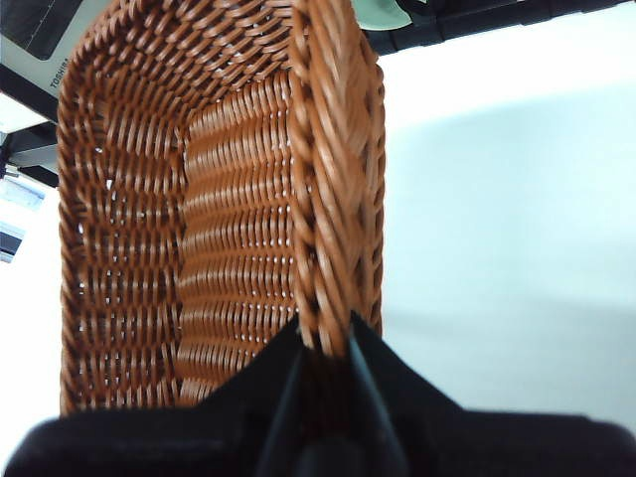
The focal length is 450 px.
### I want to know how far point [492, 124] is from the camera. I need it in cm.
37.0 cm

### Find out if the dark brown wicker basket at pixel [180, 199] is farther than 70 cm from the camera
no

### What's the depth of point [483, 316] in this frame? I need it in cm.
30.9 cm

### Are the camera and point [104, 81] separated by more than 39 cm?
no

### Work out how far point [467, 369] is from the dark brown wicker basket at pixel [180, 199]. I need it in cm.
21.5 cm

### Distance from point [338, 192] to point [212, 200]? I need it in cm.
15.0 cm

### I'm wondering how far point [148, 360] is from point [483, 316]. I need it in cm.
21.5 cm

